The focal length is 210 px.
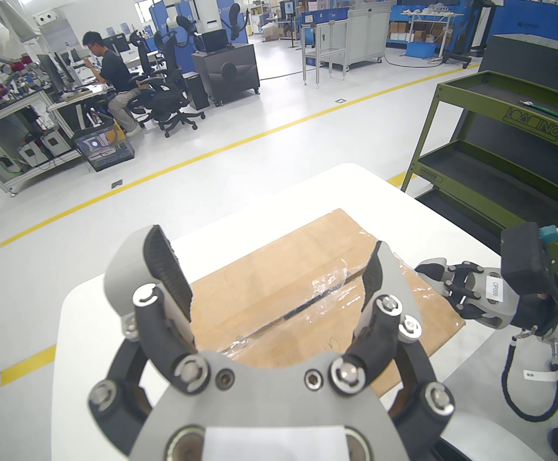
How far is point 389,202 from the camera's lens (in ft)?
1.973

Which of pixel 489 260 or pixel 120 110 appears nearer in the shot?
pixel 489 260

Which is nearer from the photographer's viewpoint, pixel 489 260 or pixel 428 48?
pixel 489 260

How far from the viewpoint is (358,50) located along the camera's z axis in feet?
11.319

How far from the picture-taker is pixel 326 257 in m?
0.316

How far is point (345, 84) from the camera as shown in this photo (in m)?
3.174

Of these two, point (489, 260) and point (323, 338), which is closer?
point (323, 338)

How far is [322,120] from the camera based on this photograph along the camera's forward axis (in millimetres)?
2447

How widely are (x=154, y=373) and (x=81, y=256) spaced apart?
1.619 metres

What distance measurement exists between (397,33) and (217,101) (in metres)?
4.519

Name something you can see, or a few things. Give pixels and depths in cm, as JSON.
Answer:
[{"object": "table", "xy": [256, 250], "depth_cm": 34.1}]

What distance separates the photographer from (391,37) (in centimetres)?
436.8

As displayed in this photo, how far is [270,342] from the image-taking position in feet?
0.825

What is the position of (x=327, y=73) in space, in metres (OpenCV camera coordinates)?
(1.026, -2.911, 3.687)

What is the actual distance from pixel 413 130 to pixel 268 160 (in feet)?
5.015

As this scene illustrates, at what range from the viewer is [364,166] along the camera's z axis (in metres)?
1.780

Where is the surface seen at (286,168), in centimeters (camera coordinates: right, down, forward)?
(14.0, -58.4, 190.2)

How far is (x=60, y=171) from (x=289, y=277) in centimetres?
365.2
